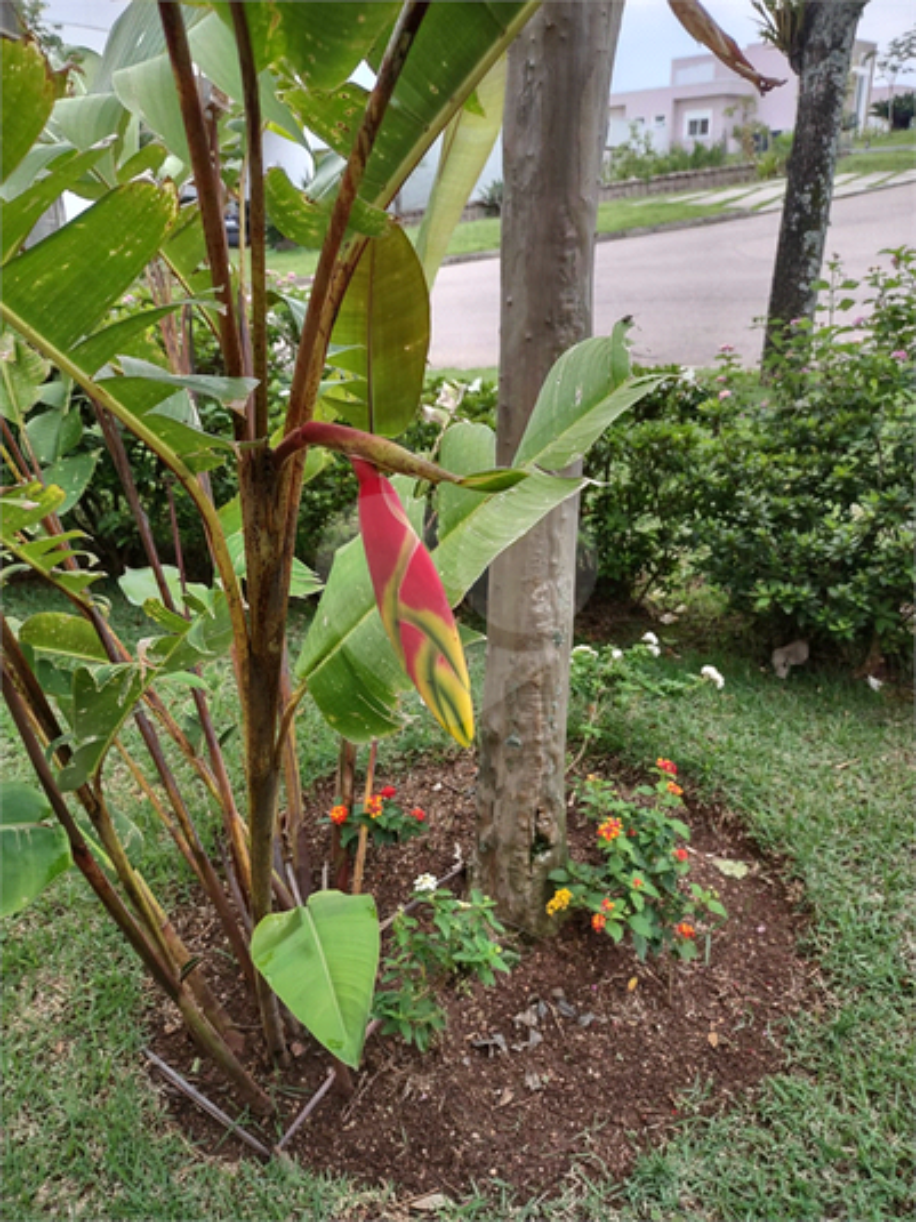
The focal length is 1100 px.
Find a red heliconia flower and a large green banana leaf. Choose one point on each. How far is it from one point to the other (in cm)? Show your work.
Red heliconia flower: pixel (414, 604), depth ≈ 102.2 cm
Large green banana leaf: pixel (460, 563), depth ≈ 143.2 cm
Offset across the image ≈ 7.1 cm
Depth offset = 143.2 - 102.2 = 41.0 cm
Total distance = sqrt(offset across the image^2 + depth offset^2) = sqrt(7.1^2 + 41.0^2) = 41.6 cm
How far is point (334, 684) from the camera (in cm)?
143.2
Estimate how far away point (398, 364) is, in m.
1.33
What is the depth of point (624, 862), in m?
1.91
